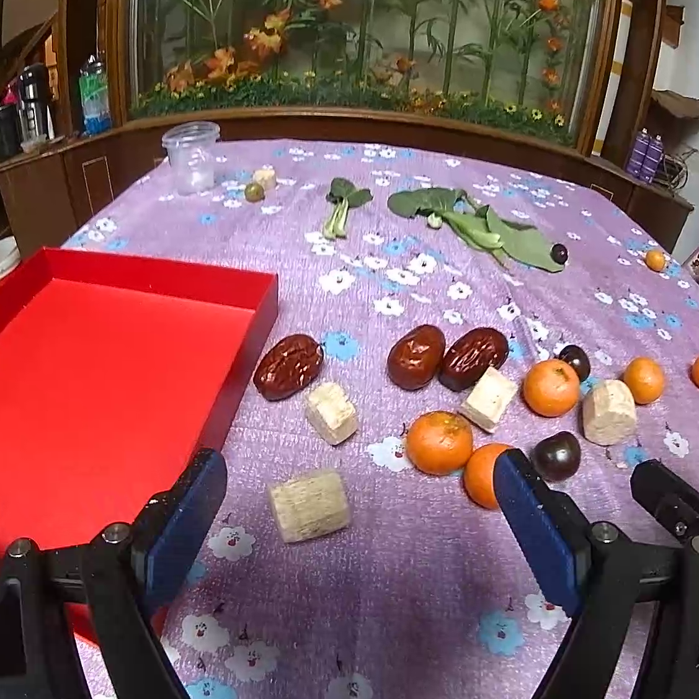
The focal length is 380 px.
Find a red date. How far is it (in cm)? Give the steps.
Position in the image: (289, 366)
Edges: (260, 393), (316, 341)
Apparent span = sqrt((316 - 260)^2 + (393 - 341)^2) = 76 px
Real span ≈ 4.4 cm
Distance = focal length * real span / apparent span = 380 * 4.4 / 76 = 22.0 cm
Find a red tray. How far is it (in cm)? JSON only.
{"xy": [71, 376], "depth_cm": 19.7}
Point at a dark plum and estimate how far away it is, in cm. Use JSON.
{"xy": [556, 456], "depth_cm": 17.8}
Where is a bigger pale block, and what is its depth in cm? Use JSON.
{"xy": [608, 412], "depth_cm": 18.8}
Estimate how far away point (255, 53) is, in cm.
97.6
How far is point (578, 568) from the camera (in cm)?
5.8
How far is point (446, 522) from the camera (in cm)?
16.6
